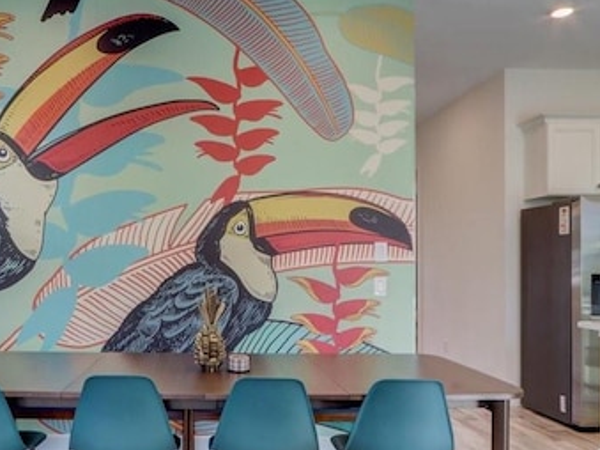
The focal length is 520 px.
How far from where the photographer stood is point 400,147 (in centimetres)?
373

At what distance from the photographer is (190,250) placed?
135 inches

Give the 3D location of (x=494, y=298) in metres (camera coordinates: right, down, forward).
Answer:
(1.78, 0.71, 5.29)

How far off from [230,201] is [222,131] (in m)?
0.47

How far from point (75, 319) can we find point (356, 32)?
8.94 feet

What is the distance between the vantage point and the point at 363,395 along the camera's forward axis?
219 cm

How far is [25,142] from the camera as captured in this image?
326 centimetres

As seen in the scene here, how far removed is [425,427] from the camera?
215cm

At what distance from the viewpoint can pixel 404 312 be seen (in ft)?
12.1

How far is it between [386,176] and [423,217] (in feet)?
11.3

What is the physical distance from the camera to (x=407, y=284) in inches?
145

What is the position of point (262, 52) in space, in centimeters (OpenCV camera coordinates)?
(-27, -117, 358)

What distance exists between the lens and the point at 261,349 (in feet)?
11.4

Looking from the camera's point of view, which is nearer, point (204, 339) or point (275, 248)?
point (204, 339)

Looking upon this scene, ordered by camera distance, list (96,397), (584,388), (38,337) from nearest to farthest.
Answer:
(96,397)
(38,337)
(584,388)

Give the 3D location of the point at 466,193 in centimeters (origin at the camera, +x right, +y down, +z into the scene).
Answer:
(169, -31, 592)

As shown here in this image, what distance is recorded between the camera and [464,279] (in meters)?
5.85

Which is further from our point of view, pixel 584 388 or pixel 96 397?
pixel 584 388

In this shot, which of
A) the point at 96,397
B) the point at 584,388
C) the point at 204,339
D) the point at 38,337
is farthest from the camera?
the point at 584,388

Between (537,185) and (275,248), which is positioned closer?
(275,248)

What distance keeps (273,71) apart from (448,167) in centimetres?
331

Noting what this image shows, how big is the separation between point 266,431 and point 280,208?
5.80 ft

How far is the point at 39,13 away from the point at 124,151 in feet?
3.63
